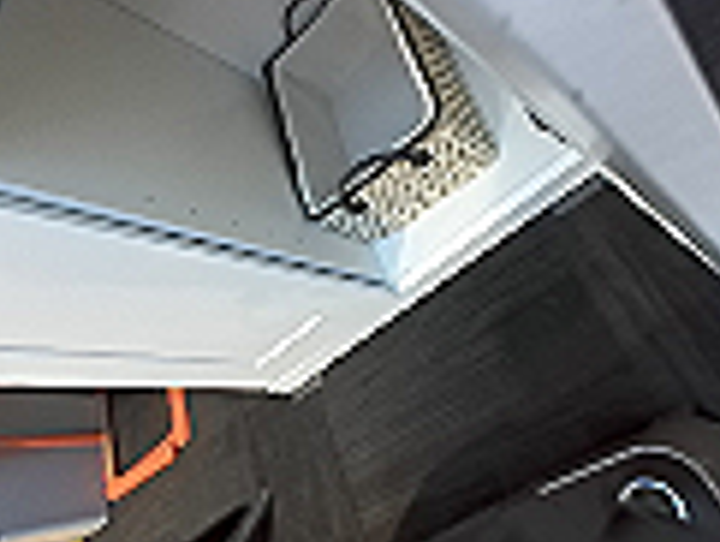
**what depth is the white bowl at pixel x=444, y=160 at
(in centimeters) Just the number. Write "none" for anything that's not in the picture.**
none

**The white shelf at pixel x=133, y=122: more than 140 cm from the lens or not? Write "none" for anything that's not in the picture.**
no

**Distance of the spot at pixel x=240, y=217 from the lens, in centimeters? Just the number.**
75.7

**Where in the image do you see a woven basket, and how far from the camera (in centimeters)? Write "none" for anything that's not in the picture.**
x=377, y=116, 102.9 cm

